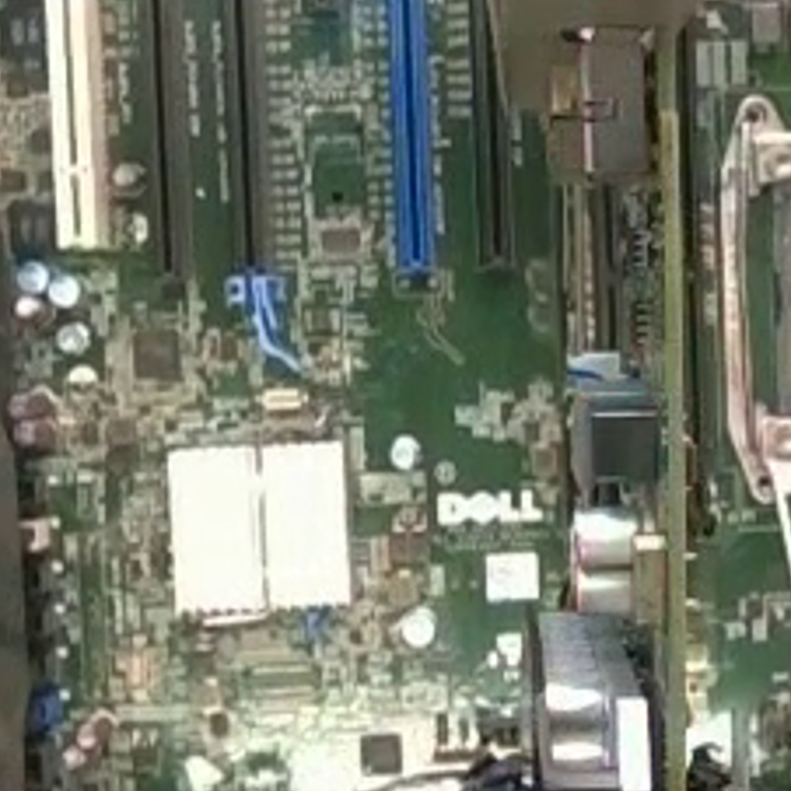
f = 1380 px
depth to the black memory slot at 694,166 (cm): 35.0
